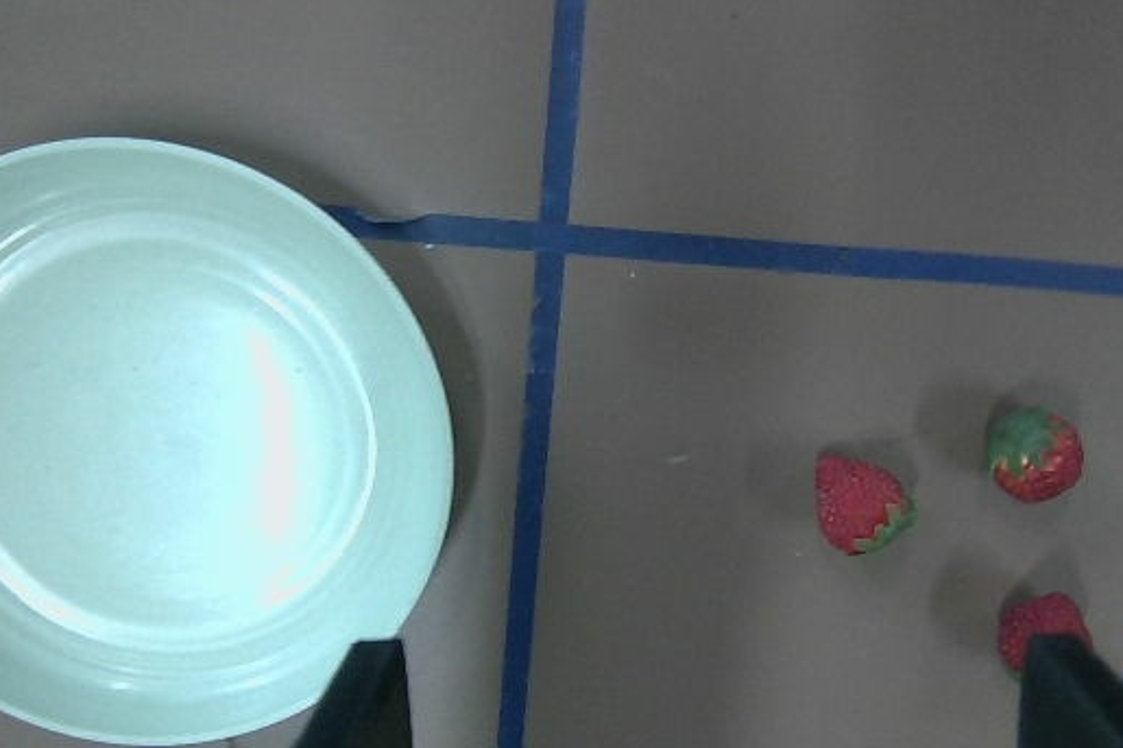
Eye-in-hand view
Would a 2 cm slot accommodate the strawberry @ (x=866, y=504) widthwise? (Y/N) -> N
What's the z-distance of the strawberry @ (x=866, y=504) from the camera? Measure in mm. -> 341 mm
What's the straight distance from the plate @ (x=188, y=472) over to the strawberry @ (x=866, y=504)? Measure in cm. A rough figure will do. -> 23 cm
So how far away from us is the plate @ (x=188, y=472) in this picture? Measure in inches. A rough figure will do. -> 13 in
